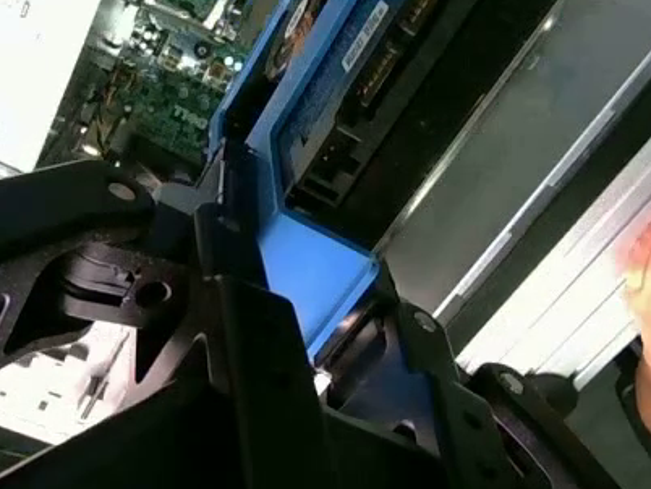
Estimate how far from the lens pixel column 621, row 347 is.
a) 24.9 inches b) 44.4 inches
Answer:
a)
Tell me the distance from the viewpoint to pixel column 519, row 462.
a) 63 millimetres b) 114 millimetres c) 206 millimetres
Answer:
b)
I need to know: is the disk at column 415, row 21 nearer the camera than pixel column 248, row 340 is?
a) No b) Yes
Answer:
a)
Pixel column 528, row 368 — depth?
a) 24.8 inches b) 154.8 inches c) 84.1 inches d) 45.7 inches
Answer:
a)
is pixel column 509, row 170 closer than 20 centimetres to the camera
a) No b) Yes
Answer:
a)
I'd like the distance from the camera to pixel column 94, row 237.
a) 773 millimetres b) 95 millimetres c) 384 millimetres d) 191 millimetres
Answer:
b)
